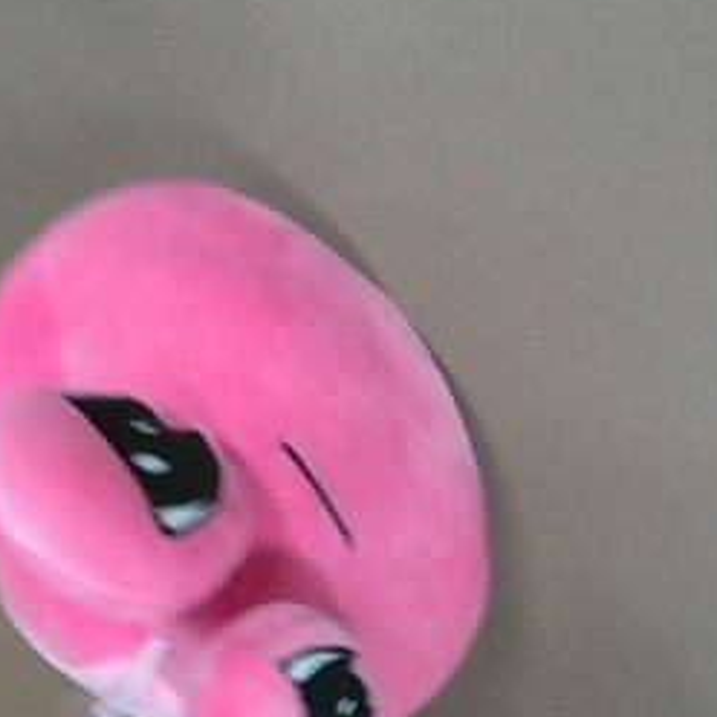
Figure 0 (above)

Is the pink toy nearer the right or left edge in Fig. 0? left
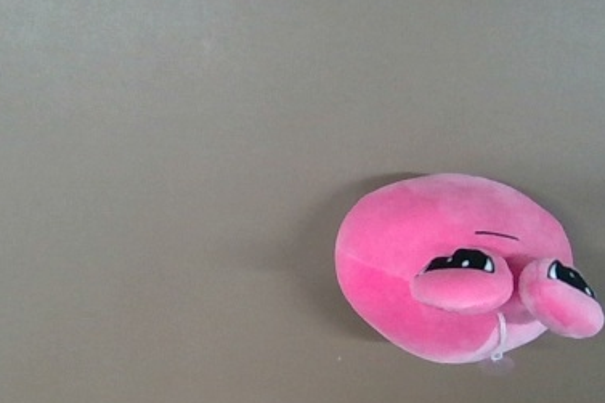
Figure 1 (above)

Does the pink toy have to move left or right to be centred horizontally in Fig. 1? left
